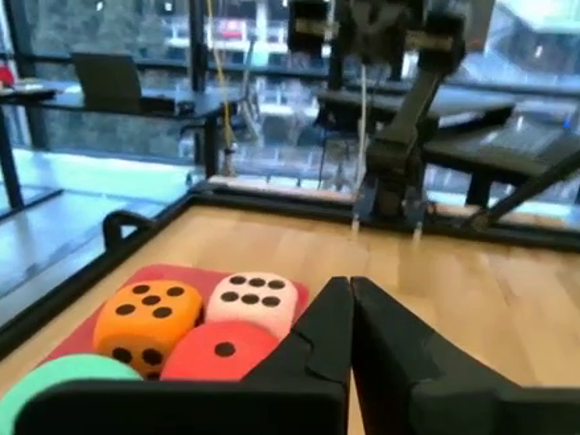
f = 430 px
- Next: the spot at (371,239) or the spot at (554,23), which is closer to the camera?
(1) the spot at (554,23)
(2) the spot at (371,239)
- (2)
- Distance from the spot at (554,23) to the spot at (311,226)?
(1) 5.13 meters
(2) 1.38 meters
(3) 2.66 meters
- (3)
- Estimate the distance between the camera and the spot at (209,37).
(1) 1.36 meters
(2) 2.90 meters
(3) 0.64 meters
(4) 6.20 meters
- (2)
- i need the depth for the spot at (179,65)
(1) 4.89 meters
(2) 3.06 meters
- (2)
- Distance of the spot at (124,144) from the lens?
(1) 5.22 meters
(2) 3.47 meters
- (2)
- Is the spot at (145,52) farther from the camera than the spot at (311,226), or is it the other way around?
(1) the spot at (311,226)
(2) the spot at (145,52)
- (2)
